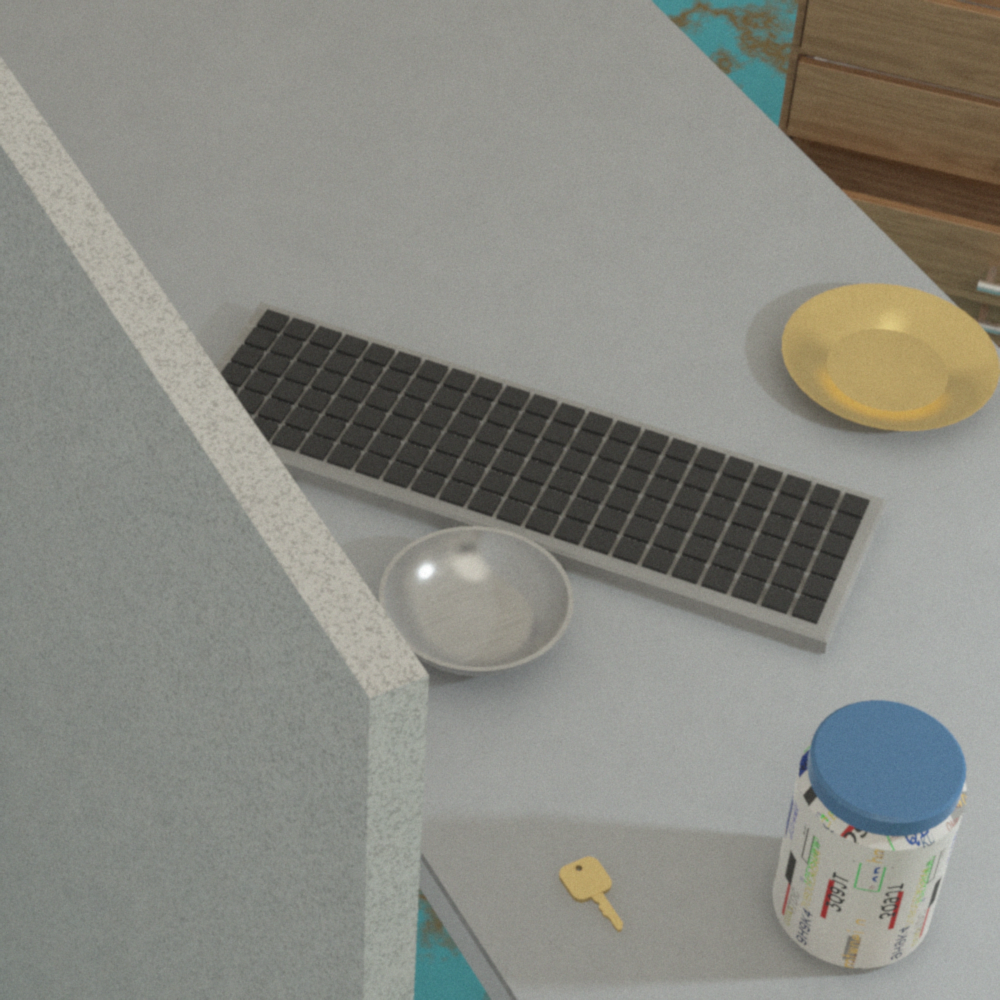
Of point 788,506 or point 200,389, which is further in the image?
point 788,506

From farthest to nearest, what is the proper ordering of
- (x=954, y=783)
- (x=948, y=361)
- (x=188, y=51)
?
(x=188, y=51) → (x=948, y=361) → (x=954, y=783)

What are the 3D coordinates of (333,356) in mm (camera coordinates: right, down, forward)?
(-108, -93, 1630)

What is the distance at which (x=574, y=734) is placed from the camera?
144.2 centimetres

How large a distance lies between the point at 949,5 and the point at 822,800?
4.419 ft

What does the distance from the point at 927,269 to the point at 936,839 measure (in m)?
1.385

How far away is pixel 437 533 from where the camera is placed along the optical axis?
1.507m

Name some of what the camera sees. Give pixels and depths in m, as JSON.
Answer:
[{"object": "bowl", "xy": [477, 600], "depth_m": 1.505}, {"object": "keyboard", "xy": [554, 476], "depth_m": 1.563}]

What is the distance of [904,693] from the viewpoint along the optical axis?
1.477m

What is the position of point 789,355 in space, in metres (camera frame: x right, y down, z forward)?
(0.190, -0.095, 1.654)

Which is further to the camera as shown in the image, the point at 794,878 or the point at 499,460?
the point at 499,460

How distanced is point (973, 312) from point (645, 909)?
1439mm

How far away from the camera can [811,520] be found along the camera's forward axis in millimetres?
1548

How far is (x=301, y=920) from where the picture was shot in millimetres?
904

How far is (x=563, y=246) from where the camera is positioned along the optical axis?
1746mm

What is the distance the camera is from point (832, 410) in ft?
5.309

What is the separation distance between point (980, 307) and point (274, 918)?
6.097 feet

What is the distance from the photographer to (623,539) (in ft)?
5.015
